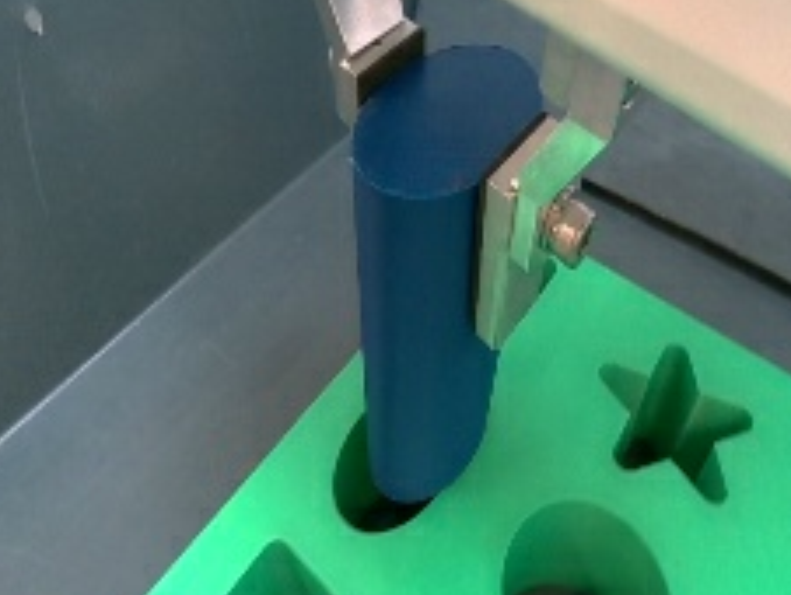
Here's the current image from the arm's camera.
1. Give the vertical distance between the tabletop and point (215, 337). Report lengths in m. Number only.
0.000
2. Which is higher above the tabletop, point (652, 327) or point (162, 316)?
point (652, 327)
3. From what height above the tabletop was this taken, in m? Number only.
0.213
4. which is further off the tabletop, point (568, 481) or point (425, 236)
point (425, 236)
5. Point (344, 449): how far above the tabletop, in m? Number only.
0.046
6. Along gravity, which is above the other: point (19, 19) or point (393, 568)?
point (19, 19)
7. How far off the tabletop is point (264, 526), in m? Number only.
0.048
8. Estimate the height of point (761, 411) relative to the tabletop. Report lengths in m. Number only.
0.048
